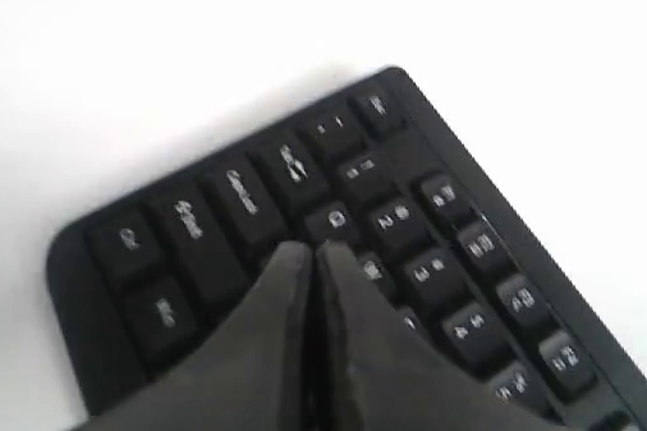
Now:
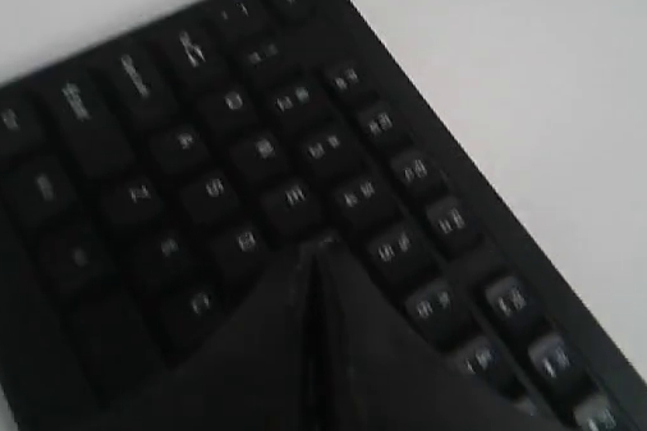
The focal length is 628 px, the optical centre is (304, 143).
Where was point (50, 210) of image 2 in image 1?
[168, 331]
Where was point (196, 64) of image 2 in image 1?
[298, 180]
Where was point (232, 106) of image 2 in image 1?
[335, 224]
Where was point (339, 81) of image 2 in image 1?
[436, 198]
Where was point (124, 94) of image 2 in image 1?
[233, 212]
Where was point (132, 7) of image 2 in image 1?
[229, 119]
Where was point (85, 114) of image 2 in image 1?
[198, 232]
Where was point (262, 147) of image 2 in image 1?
[369, 268]
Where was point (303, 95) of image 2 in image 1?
[403, 214]
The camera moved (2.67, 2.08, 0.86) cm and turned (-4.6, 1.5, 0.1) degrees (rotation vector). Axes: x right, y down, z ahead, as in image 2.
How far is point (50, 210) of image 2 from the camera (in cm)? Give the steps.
Match in image 1: (168, 331)
Lens distortion: small
With the camera's turn undone = (168, 331) rotated by (4.6, -1.5, -0.1) degrees = (154, 278)
Disparity in x = 154 - 50 = 104 px
Pixels from centre = 154 - 304 = -150 px
Depth = (focal length * move right - pixels from centre * move ahead) / disparity = (628 * 2.67 - (-150) * 0.86) / 104 = (1676.76 - (-129)) / 104 = 1805.76 / 104 = 17.4 cm
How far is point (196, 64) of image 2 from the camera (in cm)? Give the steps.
Match in image 1: (298, 180)
Lens distortion: small
With the camera's turn undone = (298, 180) rotated by (4.6, -1.5, -0.1) degrees = (282, 130)
Disparity in x = 282 - 196 = 86 px
Pixels from centre = 282 - 304 = -22 px
Depth = (focal length * move right - pixels from centre * move ahead) / disparity = (628 * 2.67 - (-22) * 0.86) / 86 = (1676.76 - (-18.92)) / 86 = 1695.68 / 86 = 19.7 cm
